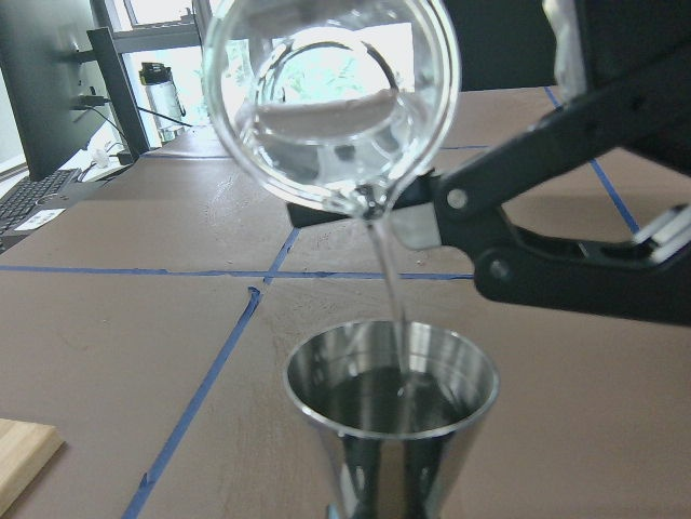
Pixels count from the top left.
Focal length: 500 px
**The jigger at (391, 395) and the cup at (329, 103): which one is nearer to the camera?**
The cup

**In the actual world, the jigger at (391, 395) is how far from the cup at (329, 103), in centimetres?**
Around 12.2 cm

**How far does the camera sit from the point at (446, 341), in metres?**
Around 0.206 m

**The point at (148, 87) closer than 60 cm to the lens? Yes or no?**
No

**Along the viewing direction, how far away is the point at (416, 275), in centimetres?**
Around 52.9 cm

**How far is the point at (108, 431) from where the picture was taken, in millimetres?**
Around 386 mm

